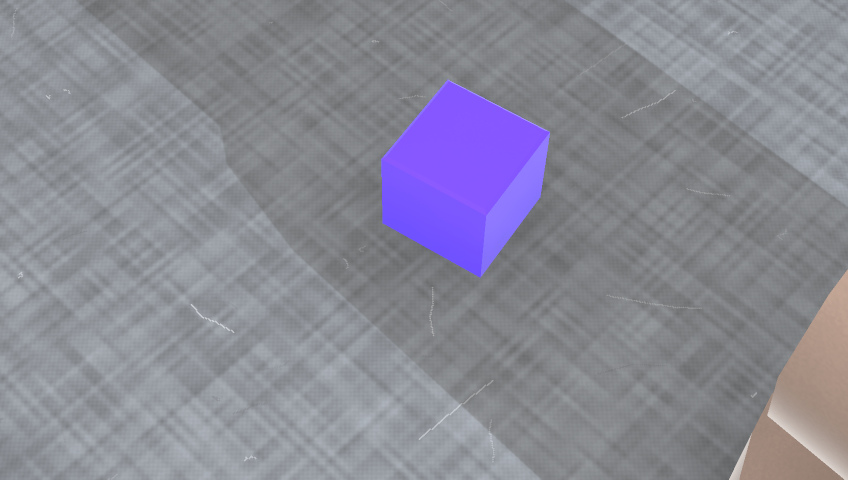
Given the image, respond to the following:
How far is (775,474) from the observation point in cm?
31.7

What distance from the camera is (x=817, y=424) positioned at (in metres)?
0.25

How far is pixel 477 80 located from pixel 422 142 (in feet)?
0.20

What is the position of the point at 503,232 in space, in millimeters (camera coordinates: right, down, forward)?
(22, -2, 382)

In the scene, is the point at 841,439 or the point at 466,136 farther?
the point at 466,136

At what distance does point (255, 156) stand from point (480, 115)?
0.07 meters

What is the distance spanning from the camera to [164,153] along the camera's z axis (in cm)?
40.6

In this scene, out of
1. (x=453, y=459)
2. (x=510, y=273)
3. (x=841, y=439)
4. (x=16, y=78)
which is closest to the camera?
(x=841, y=439)

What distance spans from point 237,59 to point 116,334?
0.10 m

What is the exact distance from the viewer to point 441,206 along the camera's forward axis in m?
0.37

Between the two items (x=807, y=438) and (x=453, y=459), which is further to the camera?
(x=453, y=459)

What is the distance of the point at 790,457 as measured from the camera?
31.9cm

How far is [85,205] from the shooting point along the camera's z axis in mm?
396

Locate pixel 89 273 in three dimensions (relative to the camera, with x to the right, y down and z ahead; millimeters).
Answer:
(-92, 9, 384)

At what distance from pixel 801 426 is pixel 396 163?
0.470 feet

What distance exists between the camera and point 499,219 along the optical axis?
14.62 inches

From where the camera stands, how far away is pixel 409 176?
366mm

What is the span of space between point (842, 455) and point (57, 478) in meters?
0.20

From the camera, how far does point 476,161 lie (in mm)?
366

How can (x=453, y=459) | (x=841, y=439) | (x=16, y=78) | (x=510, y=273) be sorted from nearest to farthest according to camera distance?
(x=841, y=439) → (x=453, y=459) → (x=510, y=273) → (x=16, y=78)

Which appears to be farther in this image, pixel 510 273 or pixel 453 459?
pixel 510 273

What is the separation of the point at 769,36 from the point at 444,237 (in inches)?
5.17

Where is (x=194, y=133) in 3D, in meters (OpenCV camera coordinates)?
(-0.067, -0.031, 0.410)
